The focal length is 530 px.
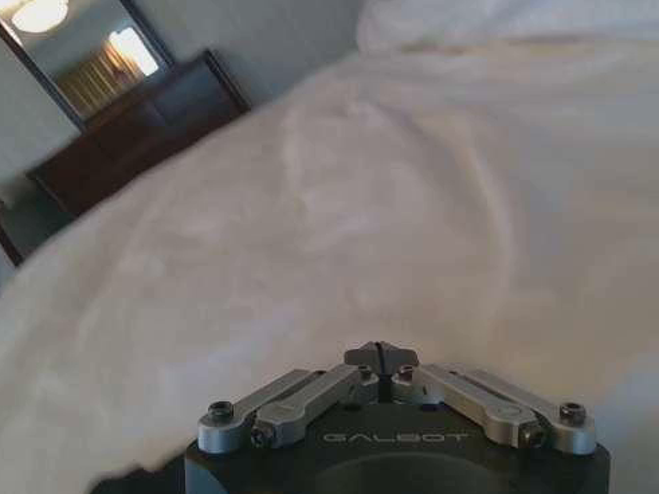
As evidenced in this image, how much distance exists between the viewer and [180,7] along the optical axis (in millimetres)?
3003

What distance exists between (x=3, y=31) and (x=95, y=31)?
1.546 feet

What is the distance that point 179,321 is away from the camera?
0.406 m

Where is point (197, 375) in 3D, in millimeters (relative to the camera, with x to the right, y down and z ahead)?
(-80, 78, 327)

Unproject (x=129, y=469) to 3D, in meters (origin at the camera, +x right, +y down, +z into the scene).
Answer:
(-0.107, 0.119, 0.288)

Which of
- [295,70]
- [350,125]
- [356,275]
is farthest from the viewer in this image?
[295,70]

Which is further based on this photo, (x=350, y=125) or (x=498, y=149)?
(x=350, y=125)

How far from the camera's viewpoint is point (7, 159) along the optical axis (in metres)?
3.171

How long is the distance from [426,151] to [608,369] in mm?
245

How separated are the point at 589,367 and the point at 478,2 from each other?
1.593 feet

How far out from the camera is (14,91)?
10.000ft

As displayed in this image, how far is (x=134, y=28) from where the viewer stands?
2.982 metres

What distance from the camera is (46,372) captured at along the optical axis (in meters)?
0.474

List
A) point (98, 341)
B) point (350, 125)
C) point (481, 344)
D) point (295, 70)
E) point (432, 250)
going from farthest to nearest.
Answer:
point (295, 70), point (350, 125), point (98, 341), point (432, 250), point (481, 344)

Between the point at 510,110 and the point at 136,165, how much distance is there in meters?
2.744

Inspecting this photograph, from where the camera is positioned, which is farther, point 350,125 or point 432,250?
point 350,125

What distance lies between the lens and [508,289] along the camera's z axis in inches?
8.75

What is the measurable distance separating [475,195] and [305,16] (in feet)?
10.230

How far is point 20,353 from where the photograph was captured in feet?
1.880

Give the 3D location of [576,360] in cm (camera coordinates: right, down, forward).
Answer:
(8.3, 3.8, 17.3)

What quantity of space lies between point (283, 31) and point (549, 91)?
3.010m

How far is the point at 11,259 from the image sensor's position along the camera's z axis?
2652mm
